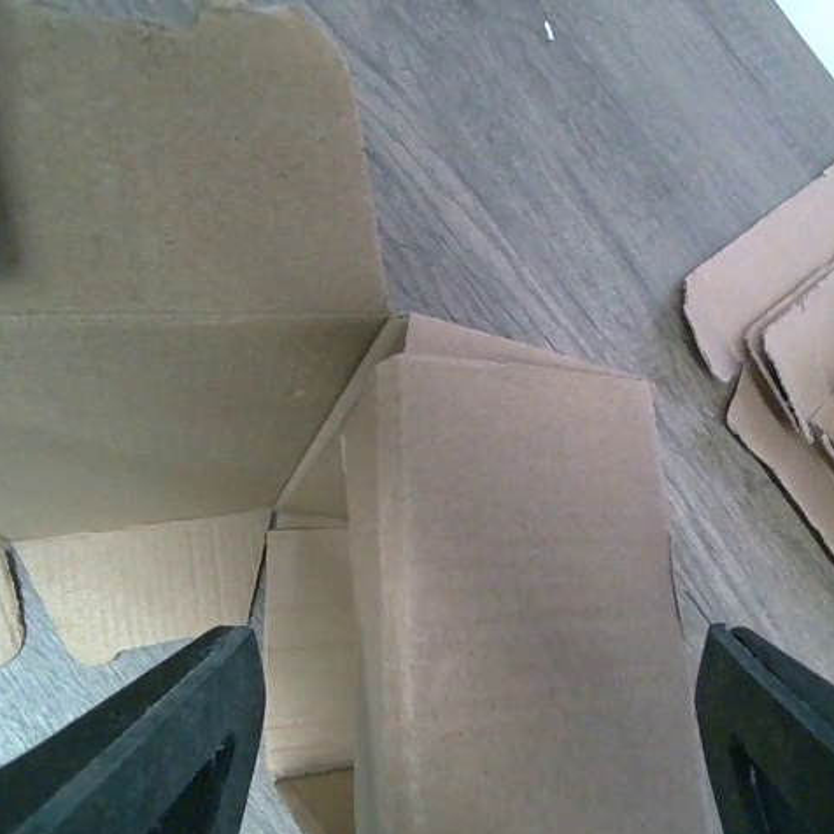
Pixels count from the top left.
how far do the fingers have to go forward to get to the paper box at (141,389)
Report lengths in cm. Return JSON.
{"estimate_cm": 4.5}

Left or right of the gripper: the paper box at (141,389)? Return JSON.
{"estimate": "left"}

